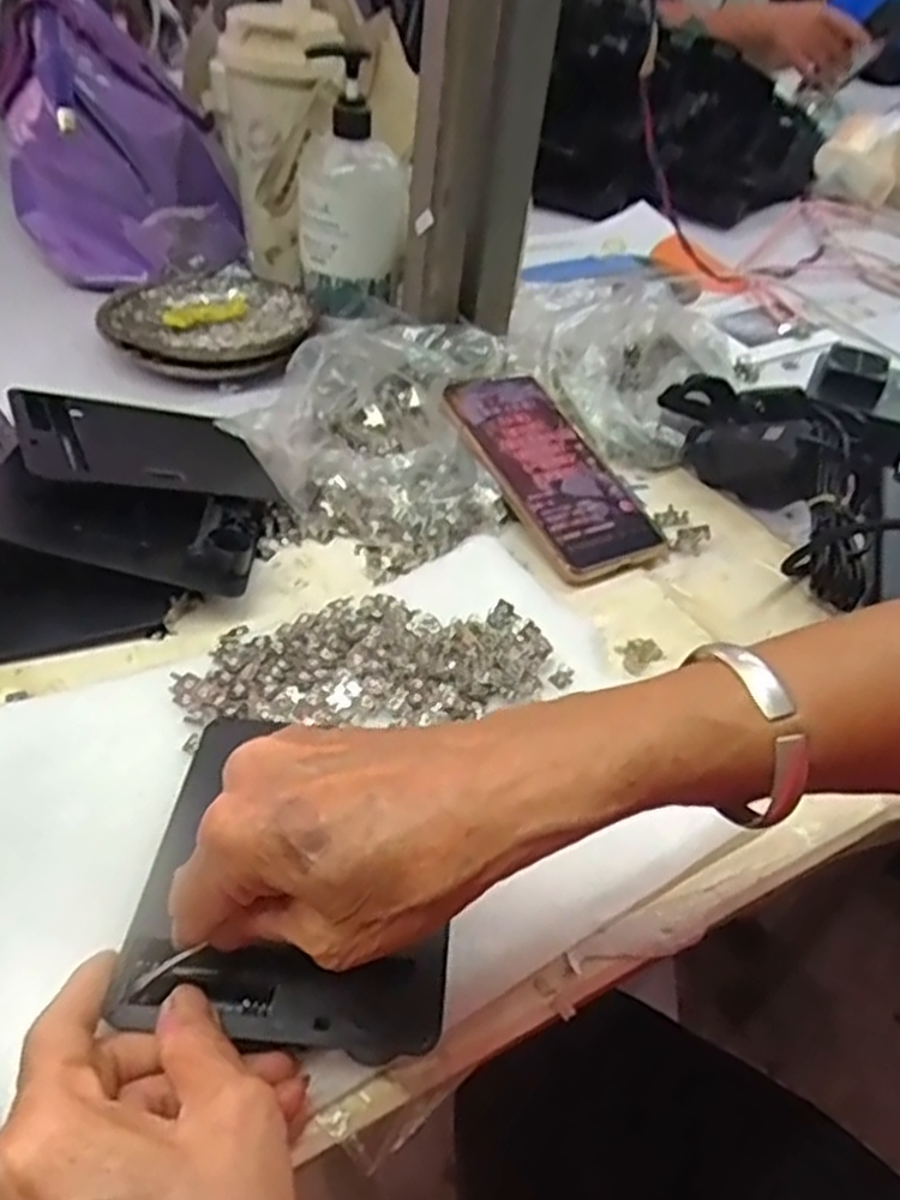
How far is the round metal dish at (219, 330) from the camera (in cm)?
63.5
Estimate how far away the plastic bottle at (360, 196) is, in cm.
62.7
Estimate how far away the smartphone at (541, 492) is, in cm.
53.5
